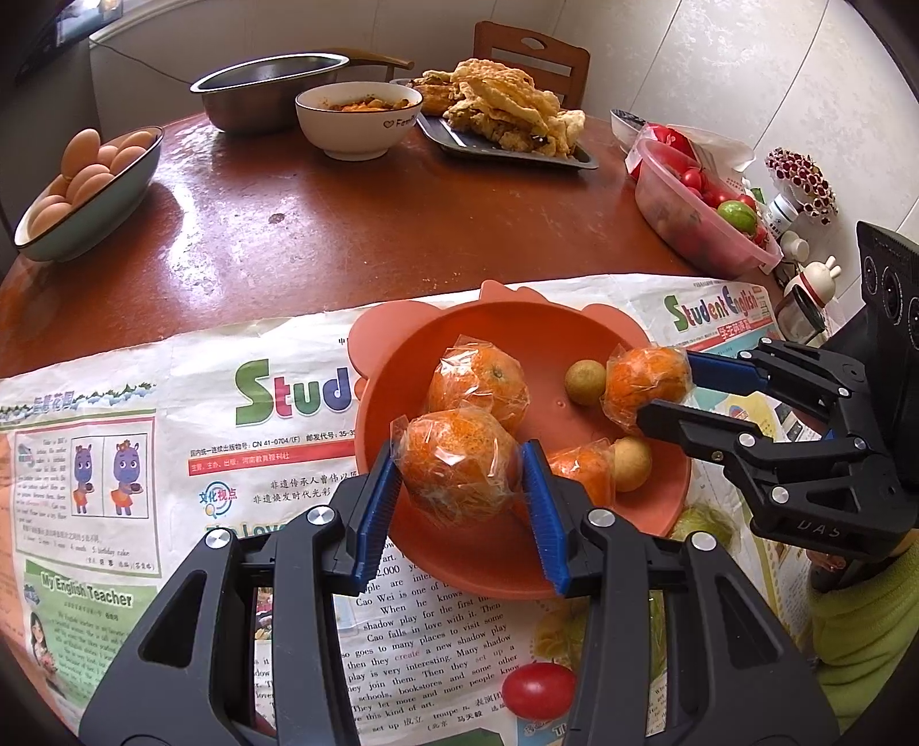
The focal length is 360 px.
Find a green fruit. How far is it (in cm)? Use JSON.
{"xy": [585, 379], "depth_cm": 16.5}
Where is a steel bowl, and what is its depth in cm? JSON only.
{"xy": [250, 97], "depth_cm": 22.1}
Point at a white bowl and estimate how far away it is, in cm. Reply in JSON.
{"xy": [349, 135], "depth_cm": 22.9}
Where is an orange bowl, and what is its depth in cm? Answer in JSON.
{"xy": [397, 343], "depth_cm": 14.3}
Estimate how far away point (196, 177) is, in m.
0.23
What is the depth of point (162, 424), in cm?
12.2
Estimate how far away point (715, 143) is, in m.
0.31
